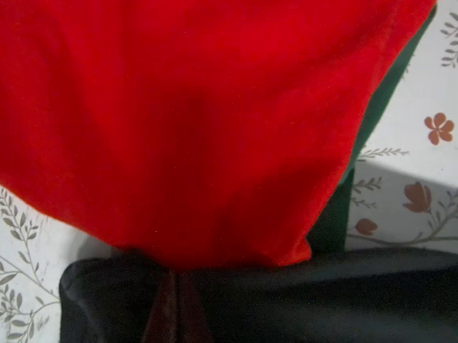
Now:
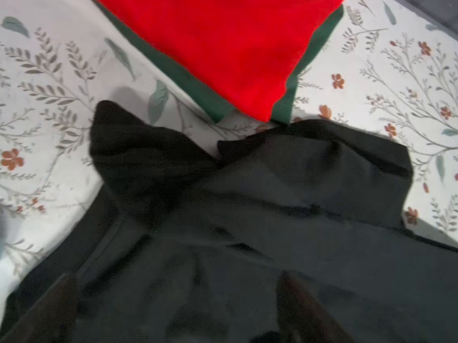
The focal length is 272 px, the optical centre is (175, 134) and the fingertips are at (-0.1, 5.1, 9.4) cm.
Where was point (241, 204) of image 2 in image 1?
out of view
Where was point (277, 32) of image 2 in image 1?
[284, 147]
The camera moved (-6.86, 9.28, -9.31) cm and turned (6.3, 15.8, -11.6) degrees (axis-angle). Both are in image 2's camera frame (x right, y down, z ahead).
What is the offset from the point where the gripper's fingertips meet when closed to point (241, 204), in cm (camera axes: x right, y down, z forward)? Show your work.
Match in image 1: out of view, so can't triangulate
Depth ~ 16.3 cm
Right of the camera ~ 3.9 cm
Down from the camera ~ 3.9 cm
From the fingertips = (right, down, depth) - fingertips = (3.9, 3.9, 16.3) - (-0.1, 5.1, 9.4) = (4.0, -1.2, 6.9) cm
If I closed now, would that point be between the fingertips? no
